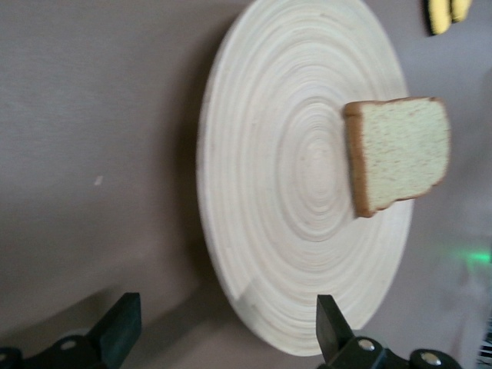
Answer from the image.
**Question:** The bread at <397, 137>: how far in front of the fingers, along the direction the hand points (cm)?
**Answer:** 15.0

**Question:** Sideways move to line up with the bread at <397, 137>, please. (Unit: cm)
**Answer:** 16.3 right

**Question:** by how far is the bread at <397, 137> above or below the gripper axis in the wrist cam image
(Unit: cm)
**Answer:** 10.1 up

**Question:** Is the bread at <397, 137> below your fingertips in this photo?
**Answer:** no

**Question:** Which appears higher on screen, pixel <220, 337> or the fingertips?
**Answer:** the fingertips

